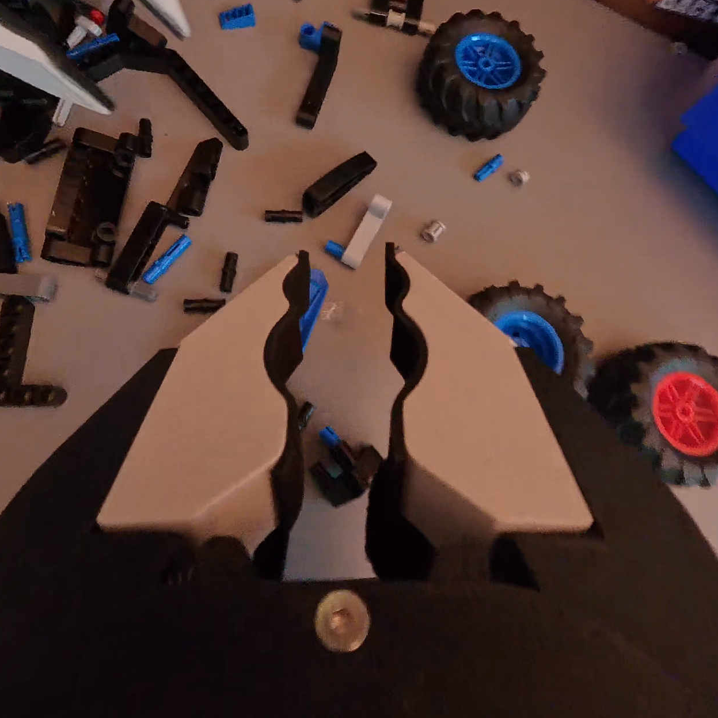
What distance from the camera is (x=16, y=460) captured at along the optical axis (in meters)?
0.17

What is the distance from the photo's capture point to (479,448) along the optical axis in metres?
0.08

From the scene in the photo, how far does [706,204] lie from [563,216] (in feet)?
0.26

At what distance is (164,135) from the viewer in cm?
18.9

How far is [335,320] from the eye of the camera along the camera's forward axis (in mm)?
191

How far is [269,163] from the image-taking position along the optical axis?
0.642 ft

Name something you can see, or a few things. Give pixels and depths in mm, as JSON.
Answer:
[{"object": "grey link", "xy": [369, 228], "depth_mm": 191}]

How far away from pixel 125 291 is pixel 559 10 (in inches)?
10.45

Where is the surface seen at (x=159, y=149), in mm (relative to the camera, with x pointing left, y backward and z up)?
(87, -188, 92)

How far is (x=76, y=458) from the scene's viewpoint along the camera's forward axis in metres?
0.07

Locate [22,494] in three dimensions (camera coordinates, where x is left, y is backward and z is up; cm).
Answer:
(4.8, -6.8, -1.9)

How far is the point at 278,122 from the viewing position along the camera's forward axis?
0.652 feet

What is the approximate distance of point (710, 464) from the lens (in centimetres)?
18.1

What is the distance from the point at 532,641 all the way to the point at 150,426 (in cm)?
6.0

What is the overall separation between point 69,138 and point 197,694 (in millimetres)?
213
